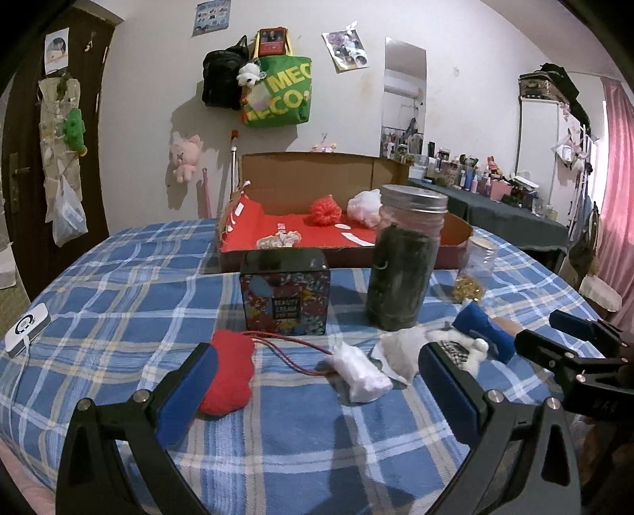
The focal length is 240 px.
1. Let me check the distance from point 478,309 to the blue checked cloth at pixel 119,277. Give it in millimetres. Answer in a sentence.
The actual distance between point 478,309 and the blue checked cloth at pixel 119,277 is close to 441 mm.
2. Find the distance between the rolled white cloth at pixel 361,372 and the camera. Give it in millimetres. Answer in a sentence.
The rolled white cloth at pixel 361,372 is at a depth of 153 mm.
3. distance from camera to the red pom at pixel 325,212 in millimetres? Answer in a sentence.
The camera is separated from the red pom at pixel 325,212 by 441 mm.
4. Estimate depth: the printed tin at pixel 285,297. Give it in millimetres. Answer in a sentence.
Measured from the camera, the printed tin at pixel 285,297 is 187 mm away.
5. what depth is the grey sachet at pixel 400,353 at
Give it in millimetres. Answer in a sentence.
Seen from the camera, the grey sachet at pixel 400,353 lies at a depth of 176 mm.
6. What's the depth to the white pouf at pixel 367,206 in millimetres? Answer in a sentence.
The camera sees the white pouf at pixel 367,206 at a depth of 449 mm.
7. Give me the depth of point 352,312. Give it in millimetres. Answer in a sentence.
Point 352,312 is at a depth of 240 mm.
